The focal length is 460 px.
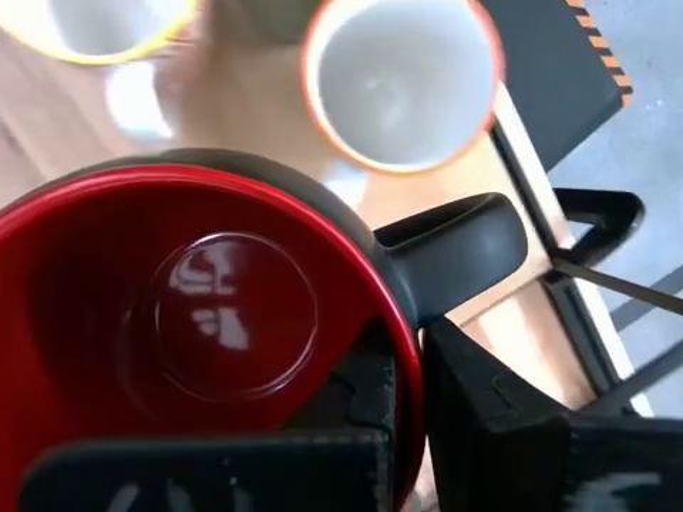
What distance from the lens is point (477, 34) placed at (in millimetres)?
198

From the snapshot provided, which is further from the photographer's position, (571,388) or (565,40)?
(565,40)

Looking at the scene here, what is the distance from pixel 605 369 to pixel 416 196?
0.231m

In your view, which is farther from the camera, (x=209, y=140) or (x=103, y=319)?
(x=209, y=140)

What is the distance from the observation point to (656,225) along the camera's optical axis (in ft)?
4.231

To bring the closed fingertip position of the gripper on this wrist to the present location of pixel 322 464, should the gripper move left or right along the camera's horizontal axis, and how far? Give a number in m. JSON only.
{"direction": "left", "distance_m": 0.017}

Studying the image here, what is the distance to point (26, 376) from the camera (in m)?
0.114

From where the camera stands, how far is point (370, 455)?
0.035m

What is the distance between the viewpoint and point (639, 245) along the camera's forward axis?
1293 mm

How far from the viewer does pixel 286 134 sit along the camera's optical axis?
29.3cm

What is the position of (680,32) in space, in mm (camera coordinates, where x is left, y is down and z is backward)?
(-930, -615, -1215)

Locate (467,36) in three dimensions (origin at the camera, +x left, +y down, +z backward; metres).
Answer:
(-0.055, -0.097, -0.200)

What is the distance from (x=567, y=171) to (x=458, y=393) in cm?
133.7

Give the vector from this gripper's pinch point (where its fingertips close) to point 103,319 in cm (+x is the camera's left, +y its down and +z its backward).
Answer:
(8.2, -0.1, -2.3)

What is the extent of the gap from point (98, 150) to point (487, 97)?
0.854ft

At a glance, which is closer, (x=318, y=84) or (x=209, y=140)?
(x=318, y=84)

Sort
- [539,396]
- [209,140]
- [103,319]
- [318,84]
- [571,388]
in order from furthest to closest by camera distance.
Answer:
[571,388] > [209,140] > [318,84] > [103,319] > [539,396]

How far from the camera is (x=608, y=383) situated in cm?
38.5

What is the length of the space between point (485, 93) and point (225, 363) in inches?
6.08

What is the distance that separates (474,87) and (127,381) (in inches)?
7.00

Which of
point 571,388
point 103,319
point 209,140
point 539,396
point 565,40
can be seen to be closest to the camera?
point 539,396

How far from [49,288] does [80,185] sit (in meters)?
0.048

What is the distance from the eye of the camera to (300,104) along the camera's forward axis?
0.291m

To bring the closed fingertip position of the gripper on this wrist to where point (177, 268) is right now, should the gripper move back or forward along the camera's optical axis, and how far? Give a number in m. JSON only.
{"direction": "forward", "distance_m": 0.031}

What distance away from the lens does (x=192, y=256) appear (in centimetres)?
14.0

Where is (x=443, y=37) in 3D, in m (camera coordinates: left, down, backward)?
(-0.046, -0.099, -0.207)

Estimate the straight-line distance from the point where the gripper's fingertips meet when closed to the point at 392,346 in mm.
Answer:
24
